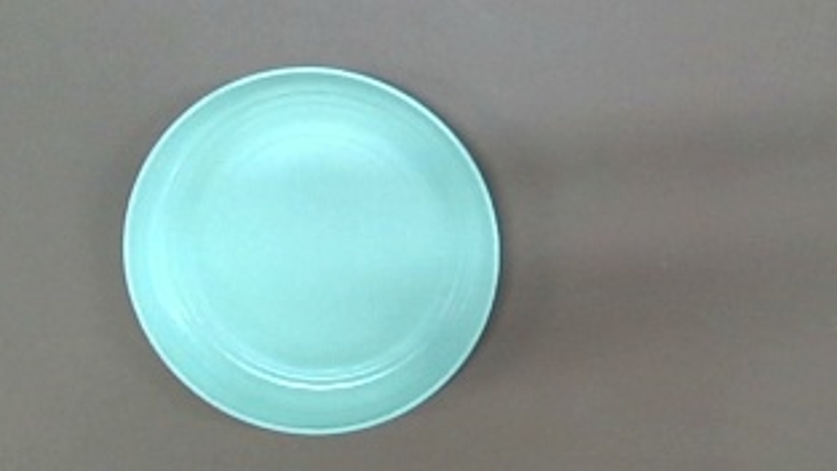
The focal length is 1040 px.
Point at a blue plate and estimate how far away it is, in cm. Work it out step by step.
Position in the image: (311, 223)
Edges: (179, 119), (442, 382)
Apparent size = sqrt((442 - 179)^2 + (382 - 119)^2) = 372 px
True size: about 19.6 cm
Depth = focal length * true size / apparent size = 1040 * 19.6 / 372 = 54.8 cm
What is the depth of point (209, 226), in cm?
56.3
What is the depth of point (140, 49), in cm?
55.7
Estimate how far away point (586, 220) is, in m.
0.562
